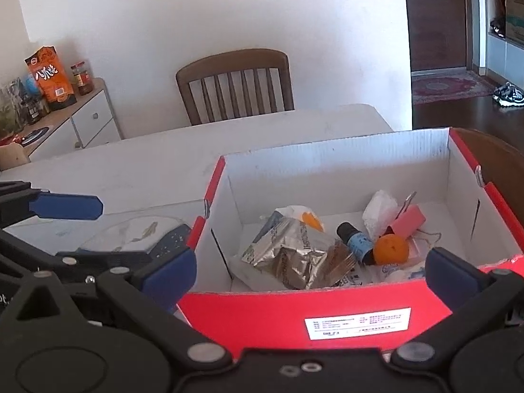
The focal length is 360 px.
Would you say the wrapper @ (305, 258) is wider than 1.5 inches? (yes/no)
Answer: Yes
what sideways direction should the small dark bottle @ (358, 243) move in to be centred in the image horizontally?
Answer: Left
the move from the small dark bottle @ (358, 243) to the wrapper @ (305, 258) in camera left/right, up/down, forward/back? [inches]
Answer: 2.1 inches left, 0.0 inches down and 2.3 inches back
